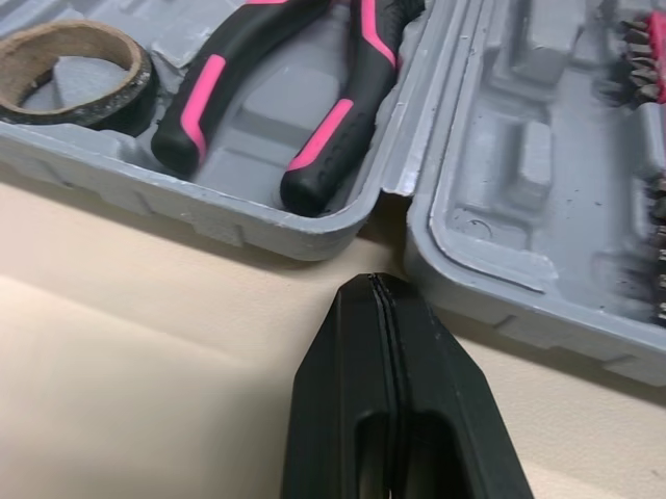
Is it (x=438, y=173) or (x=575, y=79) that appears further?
(x=575, y=79)

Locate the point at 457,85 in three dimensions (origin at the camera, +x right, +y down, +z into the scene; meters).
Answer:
(0.033, -0.044, 0.112)

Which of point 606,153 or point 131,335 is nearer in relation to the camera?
point 131,335

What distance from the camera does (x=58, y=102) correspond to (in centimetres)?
11.4

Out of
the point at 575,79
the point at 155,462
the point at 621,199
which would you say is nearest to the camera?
the point at 155,462

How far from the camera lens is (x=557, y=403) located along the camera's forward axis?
0.094m

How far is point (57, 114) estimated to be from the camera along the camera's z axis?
4.02 inches

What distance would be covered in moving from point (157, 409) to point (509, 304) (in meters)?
0.078

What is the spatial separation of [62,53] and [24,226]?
54 millimetres

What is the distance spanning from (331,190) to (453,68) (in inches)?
1.99

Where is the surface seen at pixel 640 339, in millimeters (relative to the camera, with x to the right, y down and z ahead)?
(60, 18, 80)

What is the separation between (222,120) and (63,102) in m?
0.043

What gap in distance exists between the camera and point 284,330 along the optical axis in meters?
0.098

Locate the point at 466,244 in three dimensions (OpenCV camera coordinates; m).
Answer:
(0.027, -0.001, 0.085)

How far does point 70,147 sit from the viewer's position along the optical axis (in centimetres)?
9.3

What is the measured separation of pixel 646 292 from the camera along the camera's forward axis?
102mm

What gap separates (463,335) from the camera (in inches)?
3.88

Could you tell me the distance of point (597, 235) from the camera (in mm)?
110

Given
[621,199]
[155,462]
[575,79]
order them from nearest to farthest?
1. [155,462]
2. [621,199]
3. [575,79]

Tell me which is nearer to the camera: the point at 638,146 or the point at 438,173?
the point at 438,173

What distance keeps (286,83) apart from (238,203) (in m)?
0.058

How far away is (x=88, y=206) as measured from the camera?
11.1 centimetres

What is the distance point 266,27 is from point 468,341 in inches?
4.20
